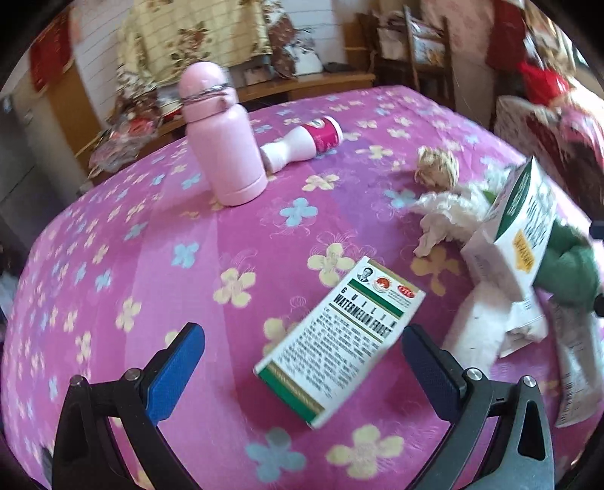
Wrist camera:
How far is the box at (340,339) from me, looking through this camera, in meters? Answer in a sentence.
Seen from the camera, the box at (340,339) lies at a depth of 0.122 m.
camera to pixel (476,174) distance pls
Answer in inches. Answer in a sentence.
From where the picture was taken, pixel (476,174) is about 9.3 in away.
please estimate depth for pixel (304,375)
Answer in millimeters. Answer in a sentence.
Pixel (304,375) lies at roughly 113 mm from the camera.
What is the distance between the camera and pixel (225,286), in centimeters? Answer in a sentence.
The distance from the camera to pixel (225,286) is 19.0 cm.
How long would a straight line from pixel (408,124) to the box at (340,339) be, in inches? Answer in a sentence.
The vector from pixel (408,124) to the box at (340,339) has a length of 16.3 in.
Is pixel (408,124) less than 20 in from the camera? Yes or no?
Yes
